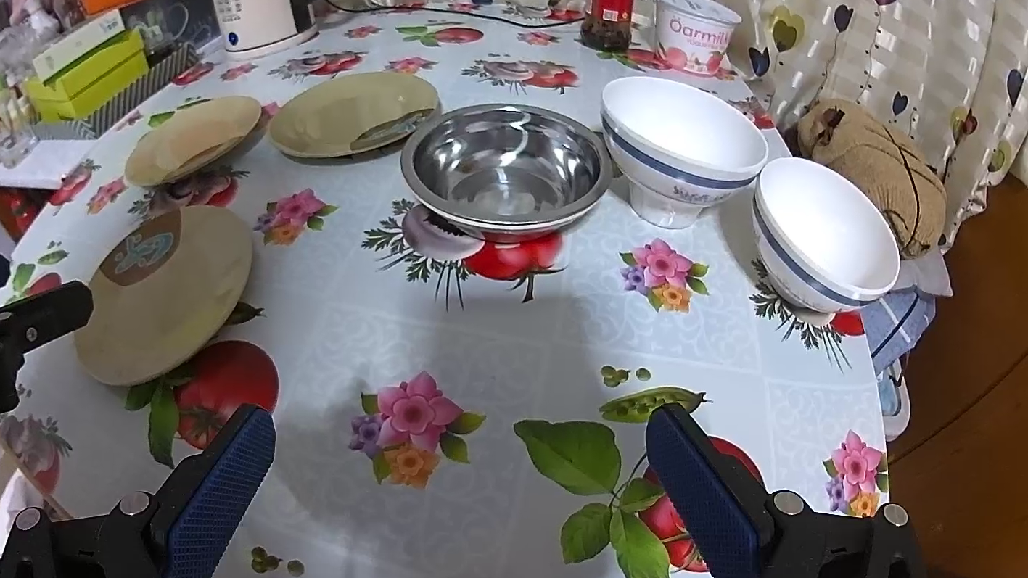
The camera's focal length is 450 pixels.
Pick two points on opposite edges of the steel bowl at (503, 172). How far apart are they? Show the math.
Actual span: about 12.3 cm
Edges: (403, 172), (611, 172)
Apparent span = 611 - 403 = 208 px
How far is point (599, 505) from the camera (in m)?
0.167
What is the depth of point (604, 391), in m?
0.203
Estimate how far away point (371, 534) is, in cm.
16.4
